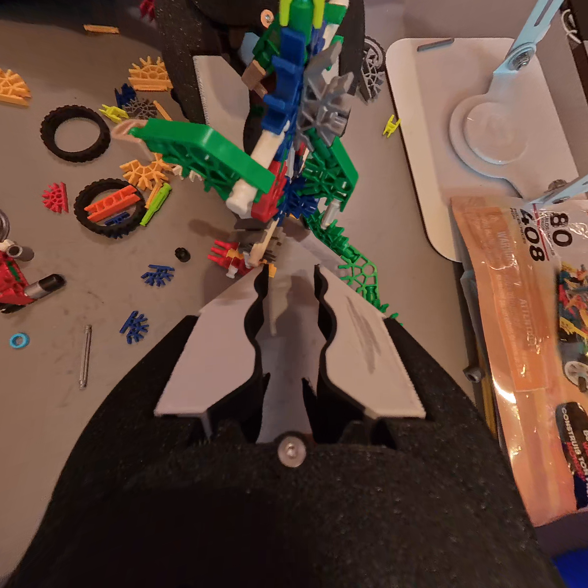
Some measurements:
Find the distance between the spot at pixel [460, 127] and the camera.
about 22.5 cm
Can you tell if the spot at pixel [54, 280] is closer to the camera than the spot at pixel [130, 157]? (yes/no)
yes
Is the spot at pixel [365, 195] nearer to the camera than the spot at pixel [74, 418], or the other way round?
the spot at pixel [74, 418]
